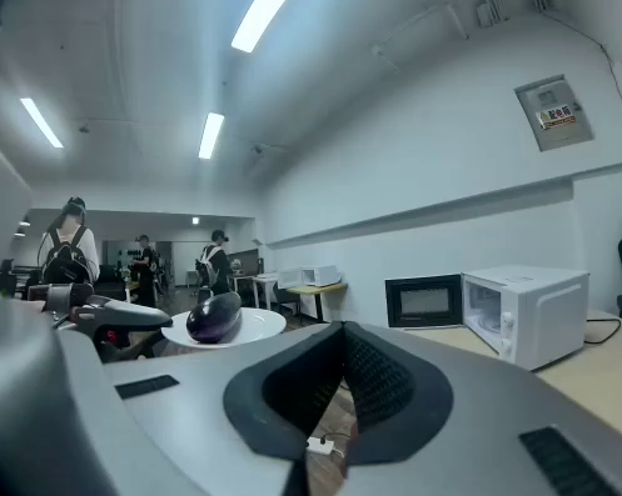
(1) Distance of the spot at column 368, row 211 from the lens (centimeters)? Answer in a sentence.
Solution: The distance between the lens and the spot at column 368, row 211 is 196.2 centimeters.
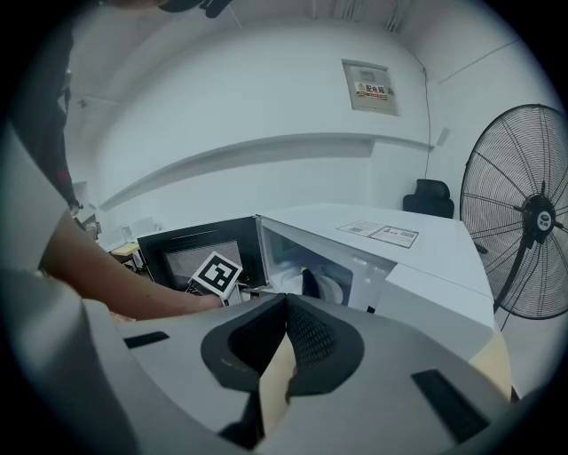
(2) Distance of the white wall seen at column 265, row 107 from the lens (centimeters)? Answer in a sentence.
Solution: The distance between the lens and the white wall seen at column 265, row 107 is 83.5 centimeters.
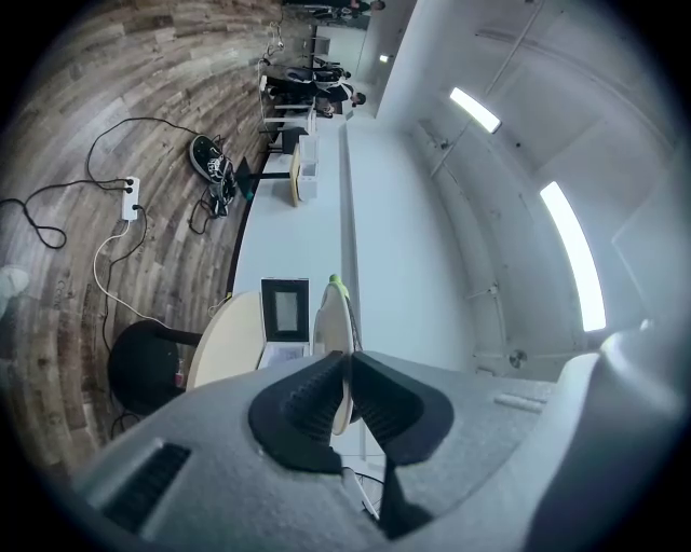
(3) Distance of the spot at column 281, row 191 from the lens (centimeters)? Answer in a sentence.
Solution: The distance between the lens and the spot at column 281, row 191 is 215.7 centimeters.
